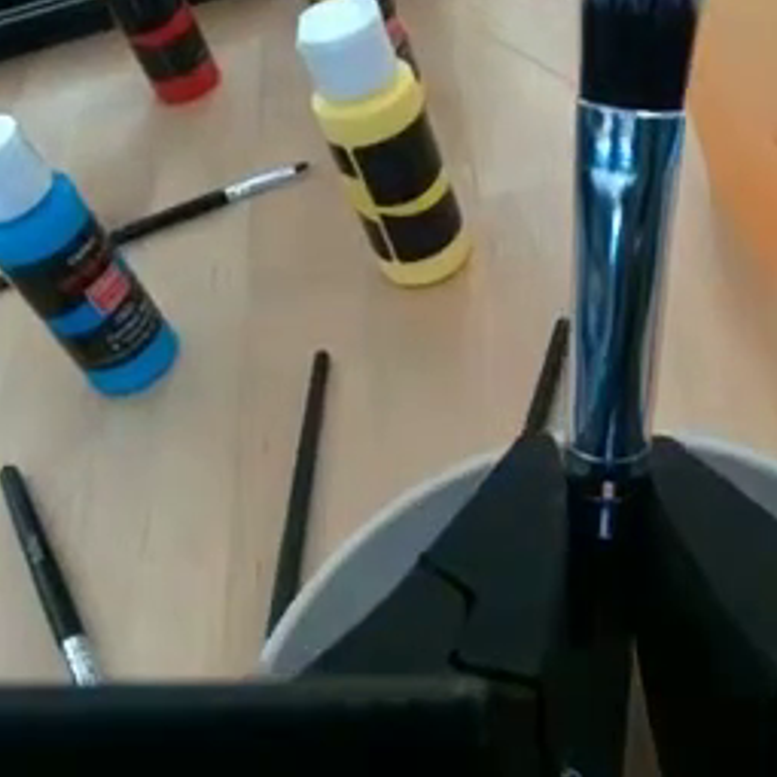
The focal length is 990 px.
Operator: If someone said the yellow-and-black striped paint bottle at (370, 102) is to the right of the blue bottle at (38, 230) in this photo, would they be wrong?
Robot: no
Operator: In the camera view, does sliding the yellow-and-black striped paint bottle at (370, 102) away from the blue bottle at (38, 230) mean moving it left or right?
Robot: right
